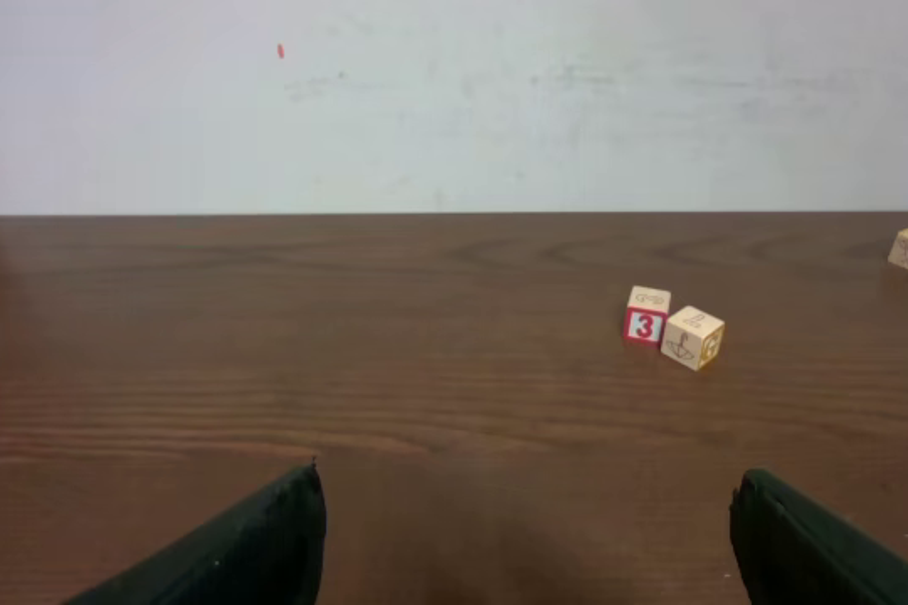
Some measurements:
For a grab at the centre of this view, which way would the grab be too far relative to the cream cube at (696, 328), left or right? Answer in JSON. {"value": "left"}
Which half of the picture would contain the cream cube at (696, 328), right or left, after a flip that keeps the top and bottom edges where they are? Answer in JSON. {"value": "left"}
